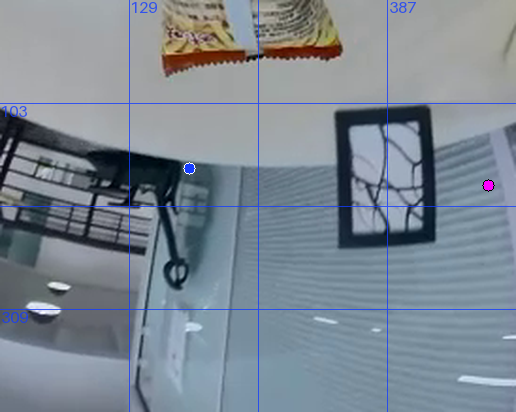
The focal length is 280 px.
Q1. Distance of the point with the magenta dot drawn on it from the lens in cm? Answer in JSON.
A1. {"estimate_cm": 46}

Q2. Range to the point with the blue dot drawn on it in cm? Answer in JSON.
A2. {"estimate_cm": 224}

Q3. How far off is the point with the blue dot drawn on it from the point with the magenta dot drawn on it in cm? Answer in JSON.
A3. {"estimate_cm": 205}

